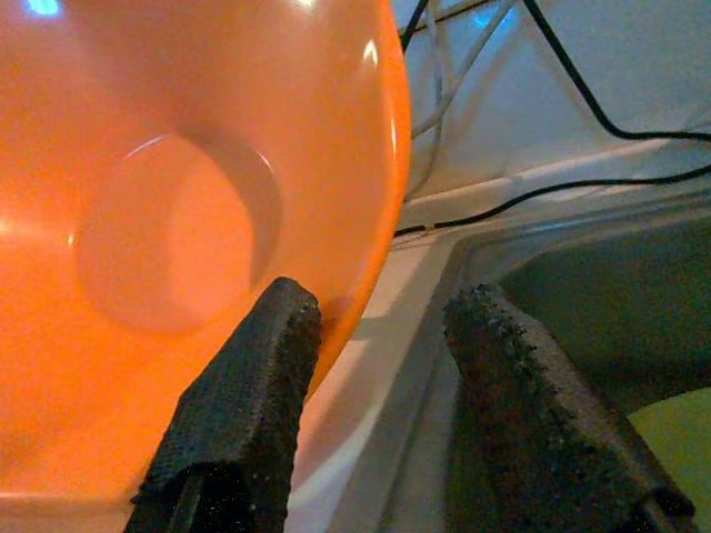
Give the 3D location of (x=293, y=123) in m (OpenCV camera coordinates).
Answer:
(-0.022, -0.051, 0.163)

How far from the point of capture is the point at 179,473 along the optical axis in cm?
5.7

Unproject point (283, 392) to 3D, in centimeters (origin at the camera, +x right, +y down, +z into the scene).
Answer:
(-1.1, 2.0, 7.0)

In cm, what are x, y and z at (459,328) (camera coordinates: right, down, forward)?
(2.3, 1.5, 9.9)

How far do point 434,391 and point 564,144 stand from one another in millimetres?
307

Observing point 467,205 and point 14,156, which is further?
point 467,205

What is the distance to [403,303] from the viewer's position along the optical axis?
1.111ft

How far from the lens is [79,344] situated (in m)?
0.162

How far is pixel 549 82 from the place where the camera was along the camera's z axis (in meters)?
0.396

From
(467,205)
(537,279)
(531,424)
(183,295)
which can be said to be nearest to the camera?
(531,424)

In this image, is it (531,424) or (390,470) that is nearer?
(531,424)

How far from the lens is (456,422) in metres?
0.208

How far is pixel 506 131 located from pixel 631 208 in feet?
0.440

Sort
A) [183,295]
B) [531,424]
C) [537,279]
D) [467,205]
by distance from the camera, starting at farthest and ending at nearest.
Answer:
[467,205], [537,279], [183,295], [531,424]

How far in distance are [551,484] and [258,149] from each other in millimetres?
152

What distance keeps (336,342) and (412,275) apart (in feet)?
0.932

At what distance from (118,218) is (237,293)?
6.6 cm

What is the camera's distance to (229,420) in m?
0.061

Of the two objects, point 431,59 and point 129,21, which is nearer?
point 129,21

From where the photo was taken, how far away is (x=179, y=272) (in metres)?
0.175

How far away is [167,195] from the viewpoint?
184 millimetres

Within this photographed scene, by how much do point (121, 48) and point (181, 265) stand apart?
0.303 feet

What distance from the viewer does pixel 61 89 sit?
0.595ft
